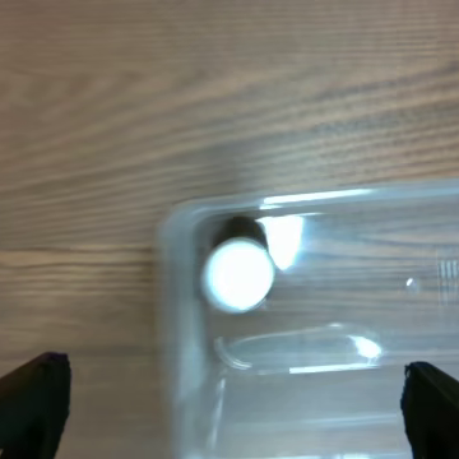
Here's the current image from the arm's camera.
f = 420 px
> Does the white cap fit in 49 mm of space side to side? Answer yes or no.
yes
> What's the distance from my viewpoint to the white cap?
It's roughly 178 mm from the lens.
